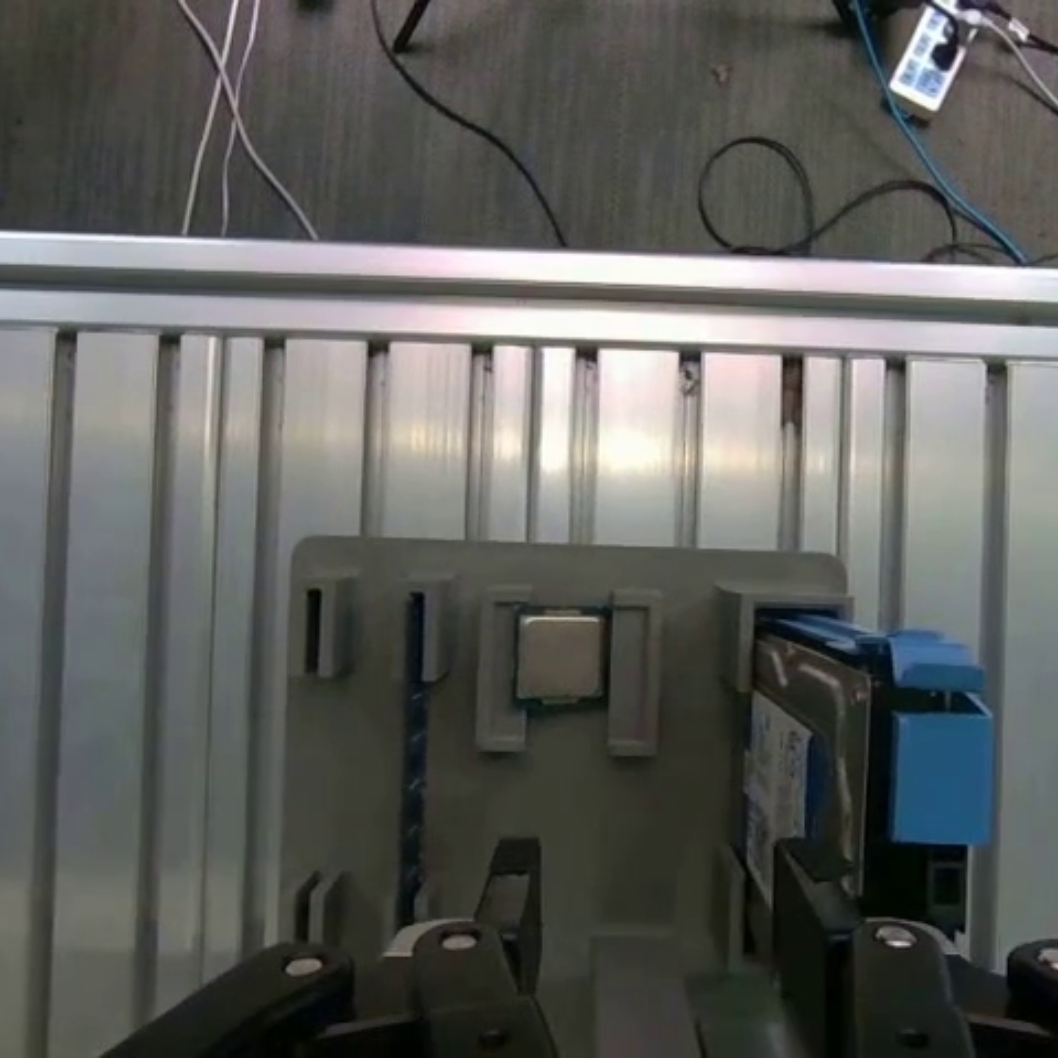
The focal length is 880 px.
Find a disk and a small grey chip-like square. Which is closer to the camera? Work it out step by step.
Disk: at (796, 772), depth: about 23.3 cm
Small grey chip-like square: at (558, 653), depth: about 31.6 cm
Depths: 23.3 < 31.6
Closer to the camera: disk
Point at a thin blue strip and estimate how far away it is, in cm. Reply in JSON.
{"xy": [415, 752], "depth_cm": 31.0}
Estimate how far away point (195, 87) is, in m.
1.194
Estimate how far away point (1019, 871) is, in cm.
33.6
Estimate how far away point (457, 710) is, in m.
0.325
